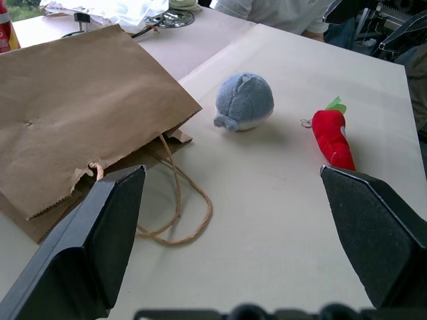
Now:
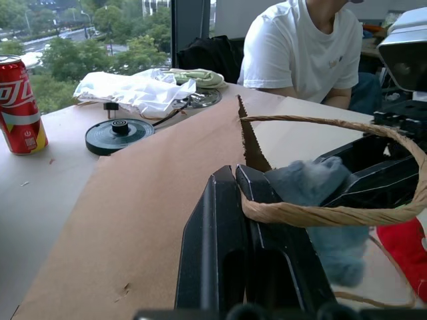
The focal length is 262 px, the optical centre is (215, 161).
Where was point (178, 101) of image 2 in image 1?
[151, 19]
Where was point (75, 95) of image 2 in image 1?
[41, 3]
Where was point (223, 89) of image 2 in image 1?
[197, 12]
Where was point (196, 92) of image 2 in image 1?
[169, 12]
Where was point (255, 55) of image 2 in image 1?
out of view
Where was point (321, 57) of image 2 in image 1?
out of view
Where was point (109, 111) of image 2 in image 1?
[81, 23]
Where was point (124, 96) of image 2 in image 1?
[95, 8]
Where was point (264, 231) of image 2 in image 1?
on the gripper
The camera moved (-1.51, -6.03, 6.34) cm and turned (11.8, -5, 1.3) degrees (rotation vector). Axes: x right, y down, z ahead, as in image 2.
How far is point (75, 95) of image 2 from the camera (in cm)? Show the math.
Same point in image 1: (41, 3)
Lens distortion: too large to triangulate
Depth ~ 57.2 cm
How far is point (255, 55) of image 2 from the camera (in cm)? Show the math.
Same point in image 1: out of view, so can't triangulate
Depth ~ 83.4 cm
